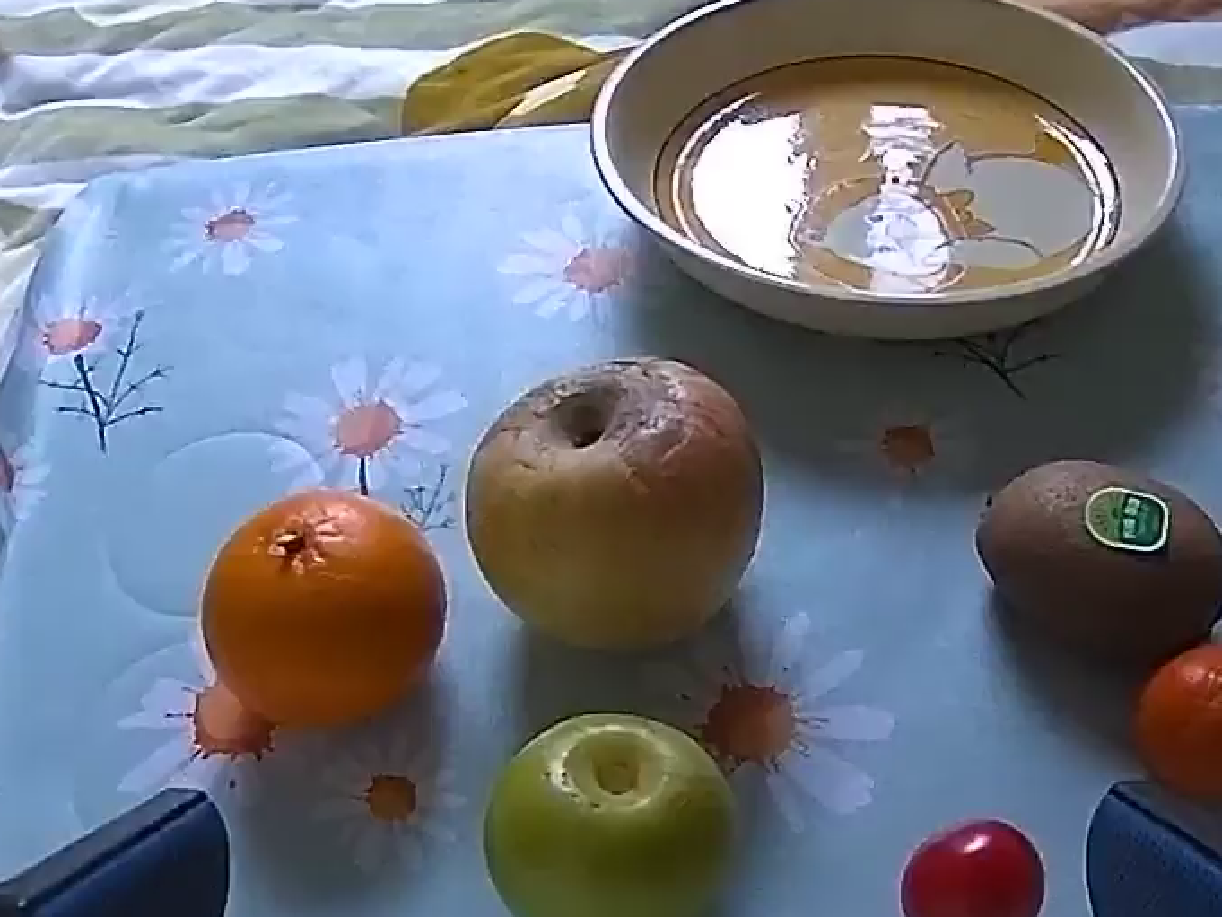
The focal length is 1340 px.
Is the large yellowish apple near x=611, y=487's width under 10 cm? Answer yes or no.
Yes.
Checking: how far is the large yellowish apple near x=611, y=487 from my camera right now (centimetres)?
Depth: 29.9 cm.
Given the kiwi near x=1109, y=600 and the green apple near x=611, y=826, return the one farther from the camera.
The kiwi sits farther back.
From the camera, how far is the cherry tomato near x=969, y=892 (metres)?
Estimated at 0.264 m.
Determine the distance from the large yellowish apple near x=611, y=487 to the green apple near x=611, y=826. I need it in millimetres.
Close to 78 mm.
